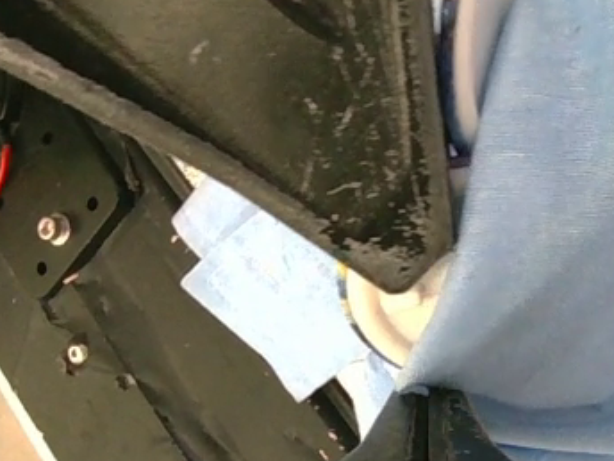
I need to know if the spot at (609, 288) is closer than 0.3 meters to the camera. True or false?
True
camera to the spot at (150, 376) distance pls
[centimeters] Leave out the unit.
33.0
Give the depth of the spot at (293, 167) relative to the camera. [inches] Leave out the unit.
4.0
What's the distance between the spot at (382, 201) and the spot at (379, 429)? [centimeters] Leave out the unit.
3.4
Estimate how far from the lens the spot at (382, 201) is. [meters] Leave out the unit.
0.104
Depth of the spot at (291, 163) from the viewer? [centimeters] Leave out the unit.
10.2
